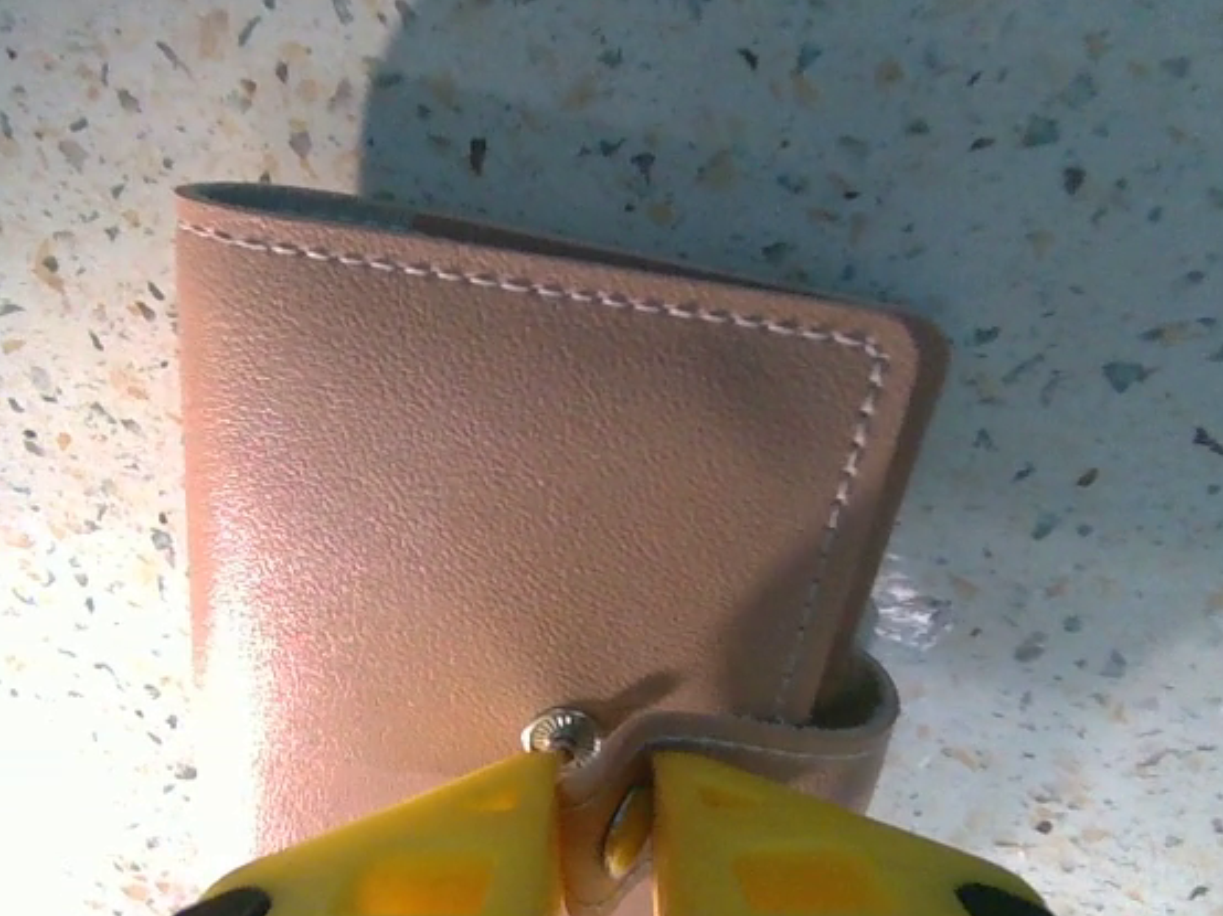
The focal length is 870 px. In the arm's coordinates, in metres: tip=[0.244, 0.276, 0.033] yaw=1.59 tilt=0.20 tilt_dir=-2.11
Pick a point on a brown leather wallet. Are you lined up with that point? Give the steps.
Brown leather wallet: pixel (511, 477)
Where the gripper would land: (607, 797)
Error right in the image ≈ -0.010 m
Error up in the image ≈ 0.035 m
Image right, in the arm's axes = (cos(yaw), sin(yaw)) = (cos(1.59), sin(1.59)) = (-0.019, 1.000)
Image up, in the arm's axes = (-sin(yaw), cos(yaw)) = (-1.000, -0.019)
Move = error right · image right + error up · image up = -0.010 · (-0.019, 1.000) + 0.035 · (-1.000, -0.019) = (-0.035, -0.011) m
Goal = tip + move = (0.244, 0.276) + (-0.035, -0.011) = (0.209, 0.265) m
Length of the move = √((-0.035)² + (-0.011)²) = 0.037 m
Lined up (within 0.02 m)? 0.037 ≥ 0.02, so no
